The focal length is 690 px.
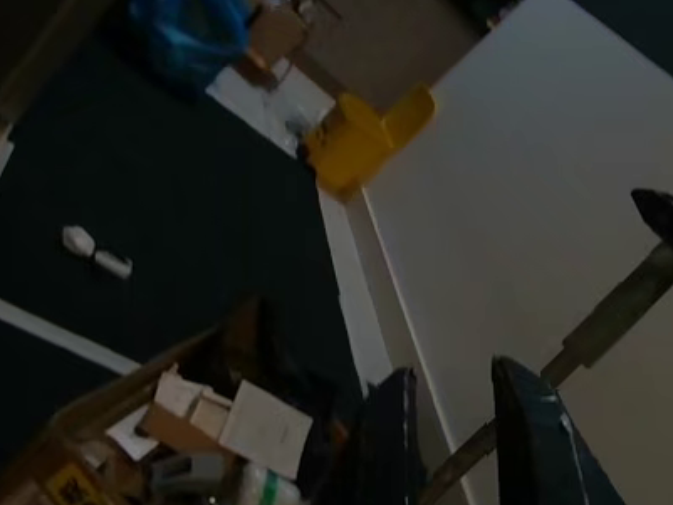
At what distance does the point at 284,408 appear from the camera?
0.87 metres

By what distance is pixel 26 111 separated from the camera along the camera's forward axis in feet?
3.79

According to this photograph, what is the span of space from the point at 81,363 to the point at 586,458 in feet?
2.92

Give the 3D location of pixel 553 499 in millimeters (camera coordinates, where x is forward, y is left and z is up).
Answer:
(75, -24, -28)

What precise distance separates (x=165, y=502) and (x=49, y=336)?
0.28 metres

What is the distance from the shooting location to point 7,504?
0.65m

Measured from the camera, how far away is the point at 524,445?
8.3cm

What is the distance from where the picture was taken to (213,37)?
5.460 feet

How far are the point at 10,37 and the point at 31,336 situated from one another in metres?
0.45

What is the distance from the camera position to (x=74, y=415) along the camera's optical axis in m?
0.68

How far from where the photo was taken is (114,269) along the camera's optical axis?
3.456 ft

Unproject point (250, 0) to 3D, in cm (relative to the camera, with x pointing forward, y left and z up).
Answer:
(173.8, 21.6, 63.9)

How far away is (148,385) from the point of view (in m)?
0.82

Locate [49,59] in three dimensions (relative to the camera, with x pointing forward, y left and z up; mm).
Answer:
(1038, 426, 288)

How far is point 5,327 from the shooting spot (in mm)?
846

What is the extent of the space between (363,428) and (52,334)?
879 millimetres

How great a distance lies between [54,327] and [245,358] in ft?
0.82
